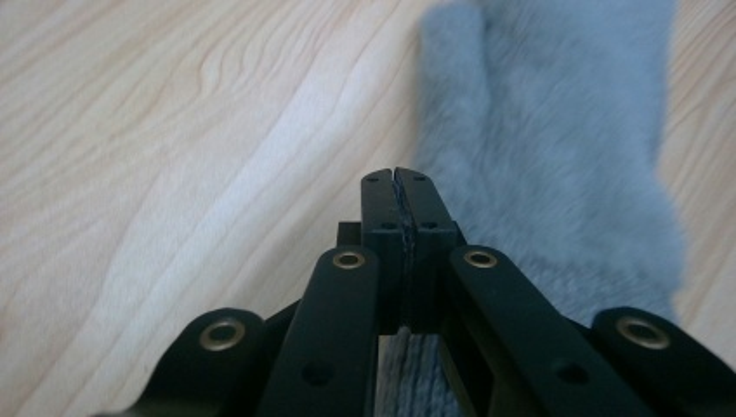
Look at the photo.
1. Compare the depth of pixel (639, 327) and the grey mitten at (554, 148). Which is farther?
grey mitten at (554, 148)
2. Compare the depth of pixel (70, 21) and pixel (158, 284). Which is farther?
pixel (70, 21)
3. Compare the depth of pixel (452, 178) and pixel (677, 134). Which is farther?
pixel (677, 134)
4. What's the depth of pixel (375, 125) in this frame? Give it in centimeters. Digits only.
14.7
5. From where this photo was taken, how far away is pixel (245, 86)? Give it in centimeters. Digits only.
14.7
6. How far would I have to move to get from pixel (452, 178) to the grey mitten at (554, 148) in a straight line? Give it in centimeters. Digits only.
4.2
